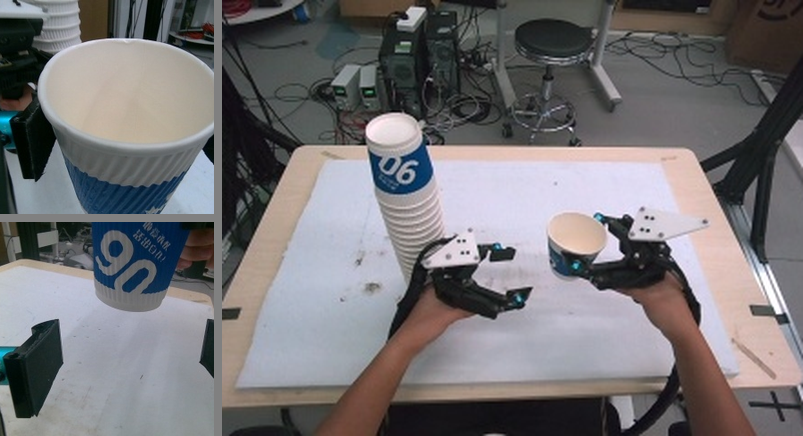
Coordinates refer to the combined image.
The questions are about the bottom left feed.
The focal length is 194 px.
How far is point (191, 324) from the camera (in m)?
0.357
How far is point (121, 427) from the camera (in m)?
0.184
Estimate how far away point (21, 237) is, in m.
1.187
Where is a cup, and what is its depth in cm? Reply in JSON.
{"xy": [139, 264], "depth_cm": 11.5}
